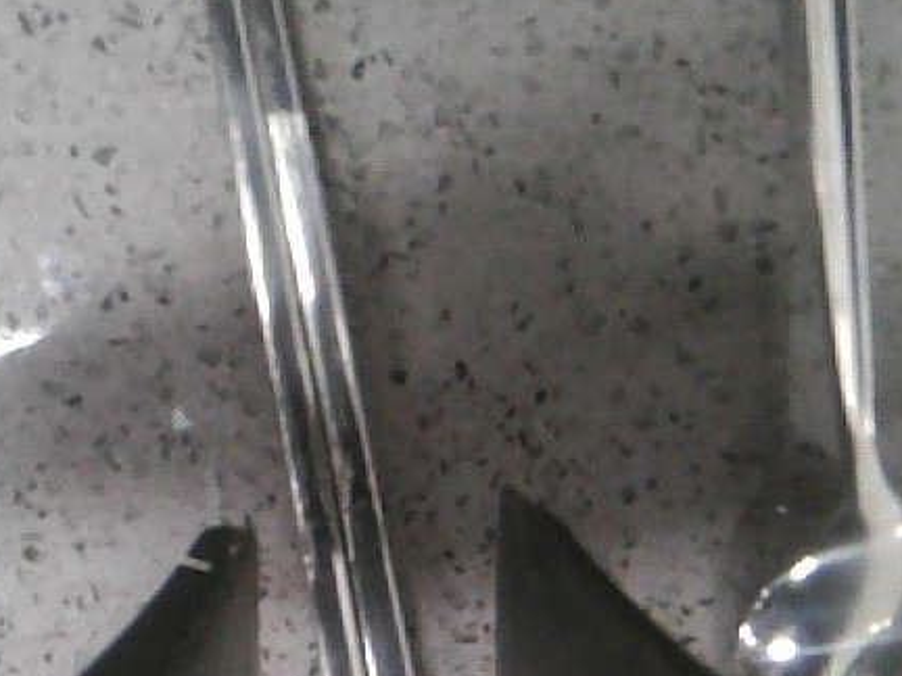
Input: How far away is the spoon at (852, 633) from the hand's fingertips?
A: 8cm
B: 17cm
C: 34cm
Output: A
